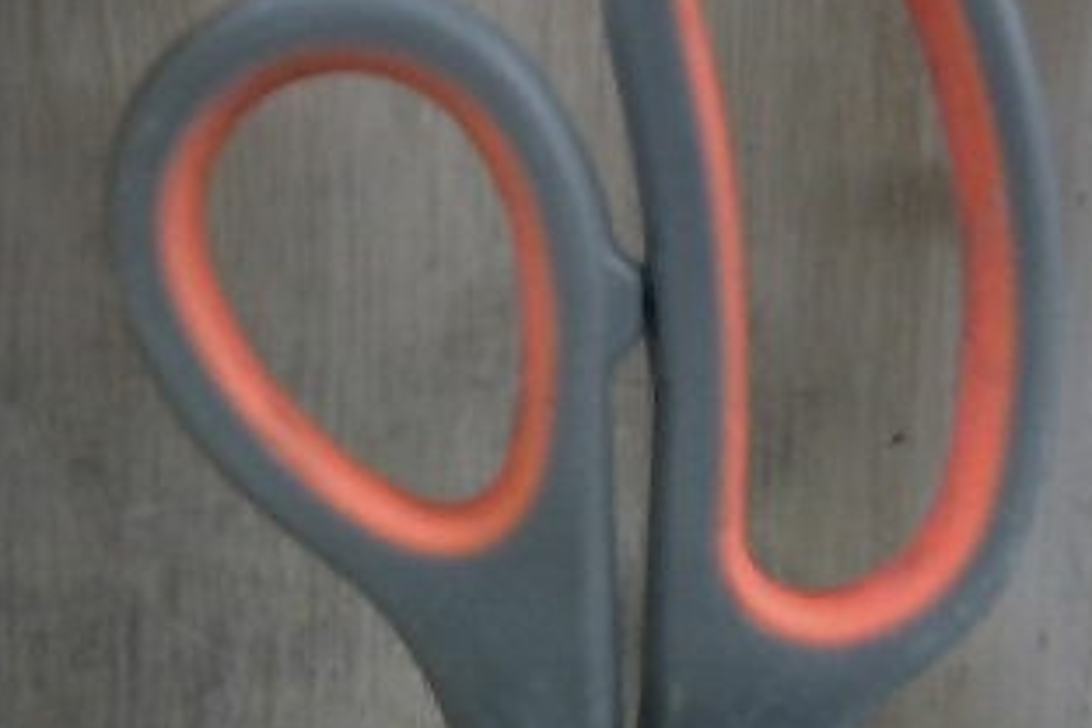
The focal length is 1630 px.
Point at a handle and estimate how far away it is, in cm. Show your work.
Pixel: (768, 670)
Opposite edges: (660, 419), (1048, 405)
Size in pixels = sqrt((1048 - 660)^2 + (419 - 405)^2) = 388 px
Actual size ≈ 3.4 cm
Depth = focal length * actual size / size in pixels = 1630 * 3.4 / 388 = 14.3 cm
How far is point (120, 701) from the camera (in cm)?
20.8
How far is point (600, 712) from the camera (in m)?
0.140
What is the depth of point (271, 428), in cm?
14.0
